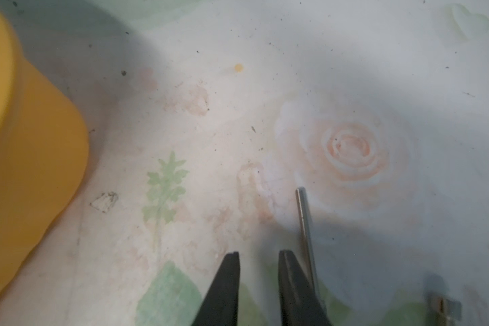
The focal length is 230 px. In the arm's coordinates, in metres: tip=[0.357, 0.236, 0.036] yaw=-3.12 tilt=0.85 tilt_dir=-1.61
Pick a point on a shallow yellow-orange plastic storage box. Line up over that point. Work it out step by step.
Shallow yellow-orange plastic storage box: at (4, 179)
Where the gripper would land: (250, 254)
Gap right in the picture ≈ -0.082 m
Gap up in the picture ≈ 0.025 m
Picture right, in the arm's axes = (cos(yaw), sin(yaw)) = (cos(-3.12), sin(-3.12)) = (-1.000, -0.022)
Picture up, in the arm's axes = (-sin(yaw), cos(yaw)) = (0.022, -1.000)
Move = gap right × picture right + gap up × picture up = -0.082 × (-1.000, -0.022) + 0.025 × (0.022, -1.000) = (0.083, -0.023) m
Target = tip + move = (0.357, 0.236) + (0.083, -0.023) = (0.440, 0.213) m
Distance to move = √(0.083² + (-0.023)²) = 0.086 m
Lined up before the move (within 0.02 m)? 0.086 ≥ 0.02, so no
